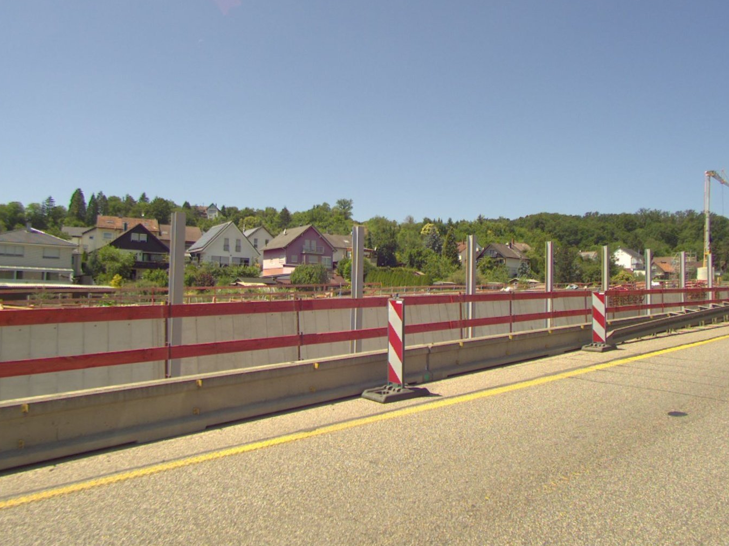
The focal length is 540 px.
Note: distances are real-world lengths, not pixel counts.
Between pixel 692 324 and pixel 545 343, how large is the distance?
29.3 ft

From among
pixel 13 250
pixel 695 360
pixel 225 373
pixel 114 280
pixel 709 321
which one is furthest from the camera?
pixel 13 250

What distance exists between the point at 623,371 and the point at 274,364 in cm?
3006

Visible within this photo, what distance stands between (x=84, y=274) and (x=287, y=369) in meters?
45.7

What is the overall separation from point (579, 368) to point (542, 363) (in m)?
0.69

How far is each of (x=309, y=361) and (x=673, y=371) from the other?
31.5 metres

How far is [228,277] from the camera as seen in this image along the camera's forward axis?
69750 millimetres

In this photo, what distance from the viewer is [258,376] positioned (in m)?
35.5

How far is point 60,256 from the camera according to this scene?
67.2 meters

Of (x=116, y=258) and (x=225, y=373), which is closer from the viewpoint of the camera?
(x=225, y=373)

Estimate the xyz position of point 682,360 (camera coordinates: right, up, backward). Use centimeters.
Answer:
(564, -150, -981)

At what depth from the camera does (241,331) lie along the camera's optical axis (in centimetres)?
3542

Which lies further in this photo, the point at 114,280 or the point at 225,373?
the point at 114,280

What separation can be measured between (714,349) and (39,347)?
29272mm

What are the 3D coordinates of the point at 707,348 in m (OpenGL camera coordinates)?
(7.19, -1.52, -11.63)

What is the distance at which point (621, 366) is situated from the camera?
9034 mm

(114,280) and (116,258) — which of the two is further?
(116,258)

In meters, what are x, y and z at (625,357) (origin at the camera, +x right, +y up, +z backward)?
(4.78, -1.50, -10.07)

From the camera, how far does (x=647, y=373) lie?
849 centimetres

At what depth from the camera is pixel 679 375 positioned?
27.6ft

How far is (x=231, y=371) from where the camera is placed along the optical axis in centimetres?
3434

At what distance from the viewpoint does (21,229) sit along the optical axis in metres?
67.9

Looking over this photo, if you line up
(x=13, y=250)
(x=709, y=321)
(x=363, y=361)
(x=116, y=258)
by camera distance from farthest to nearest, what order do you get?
1. (x=116, y=258)
2. (x=13, y=250)
3. (x=363, y=361)
4. (x=709, y=321)
